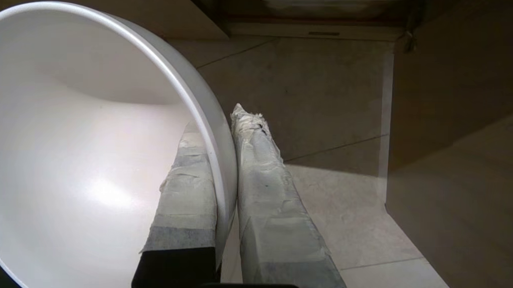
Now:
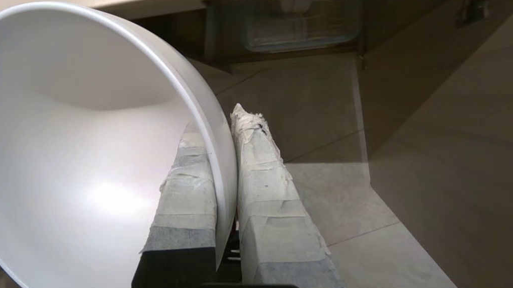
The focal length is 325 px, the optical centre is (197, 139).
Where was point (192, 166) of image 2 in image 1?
moved
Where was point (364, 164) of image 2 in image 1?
[381, 179]
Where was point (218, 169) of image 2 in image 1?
moved
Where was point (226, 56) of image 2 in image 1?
[225, 10]
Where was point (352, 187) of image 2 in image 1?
[360, 207]
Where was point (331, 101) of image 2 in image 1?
[352, 93]
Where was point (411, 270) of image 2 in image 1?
out of view
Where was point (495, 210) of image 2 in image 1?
out of view
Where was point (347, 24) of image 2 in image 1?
out of view
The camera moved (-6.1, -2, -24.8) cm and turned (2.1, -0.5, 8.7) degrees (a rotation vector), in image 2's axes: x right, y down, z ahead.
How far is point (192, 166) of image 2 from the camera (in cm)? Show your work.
Same point in image 1: it moved, so can't triangulate
Depth ≈ 10.3 cm
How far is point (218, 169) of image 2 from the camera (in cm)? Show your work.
Same point in image 1: it moved, so can't triangulate
Depth ≈ 9.8 cm
